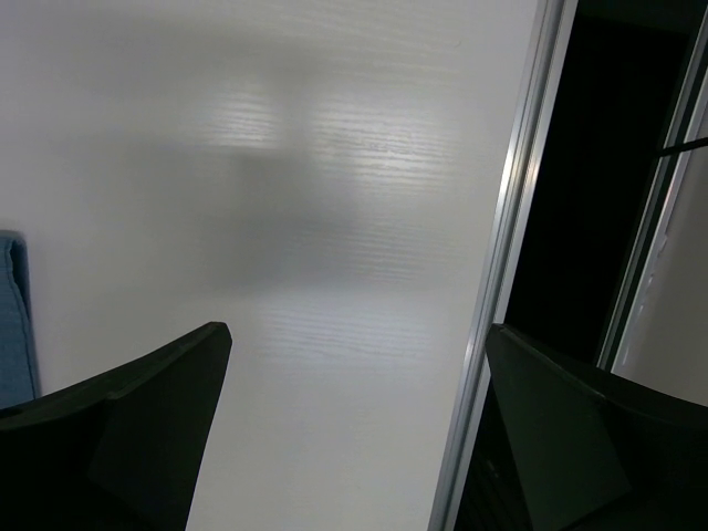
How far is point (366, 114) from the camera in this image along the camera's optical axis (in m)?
0.270

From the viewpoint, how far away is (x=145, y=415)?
0.309 feet

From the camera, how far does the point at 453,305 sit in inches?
12.71

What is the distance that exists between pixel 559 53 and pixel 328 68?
0.171 m

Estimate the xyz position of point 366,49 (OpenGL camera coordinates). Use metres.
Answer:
(0.003, 0.132, -0.258)

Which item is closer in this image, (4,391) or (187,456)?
(187,456)

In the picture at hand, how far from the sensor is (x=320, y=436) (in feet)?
1.124

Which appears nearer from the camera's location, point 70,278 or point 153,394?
point 153,394

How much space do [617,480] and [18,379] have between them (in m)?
0.349

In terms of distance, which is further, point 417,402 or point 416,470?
point 416,470

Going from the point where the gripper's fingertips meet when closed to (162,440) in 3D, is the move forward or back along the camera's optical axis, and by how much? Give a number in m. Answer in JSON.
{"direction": "back", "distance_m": 0.047}

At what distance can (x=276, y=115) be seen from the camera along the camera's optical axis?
0.859 ft

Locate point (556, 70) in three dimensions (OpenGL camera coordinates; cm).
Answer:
(14.0, 14.4, -31.0)

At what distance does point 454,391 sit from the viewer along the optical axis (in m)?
0.349

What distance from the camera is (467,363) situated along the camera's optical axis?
0.352 metres

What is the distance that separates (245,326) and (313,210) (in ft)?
0.310

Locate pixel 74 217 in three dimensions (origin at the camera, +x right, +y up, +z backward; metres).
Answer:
(-0.175, 0.033, -0.263)

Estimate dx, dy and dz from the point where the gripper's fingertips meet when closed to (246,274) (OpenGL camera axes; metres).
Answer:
(-0.075, 0.019, -0.142)

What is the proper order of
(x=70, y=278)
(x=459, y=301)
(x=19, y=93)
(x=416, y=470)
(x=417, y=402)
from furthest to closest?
(x=416, y=470)
(x=417, y=402)
(x=459, y=301)
(x=70, y=278)
(x=19, y=93)

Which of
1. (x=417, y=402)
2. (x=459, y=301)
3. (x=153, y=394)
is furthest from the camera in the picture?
(x=417, y=402)

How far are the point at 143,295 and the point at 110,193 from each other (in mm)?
68

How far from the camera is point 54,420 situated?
0.068 metres

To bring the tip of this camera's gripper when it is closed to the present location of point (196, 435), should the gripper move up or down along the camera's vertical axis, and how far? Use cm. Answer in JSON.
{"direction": "down", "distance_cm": 2.5}

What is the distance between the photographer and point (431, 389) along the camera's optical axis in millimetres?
345

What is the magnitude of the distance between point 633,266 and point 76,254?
18.14 inches

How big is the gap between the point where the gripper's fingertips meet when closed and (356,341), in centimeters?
17.4

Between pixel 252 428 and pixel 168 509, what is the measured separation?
237 millimetres
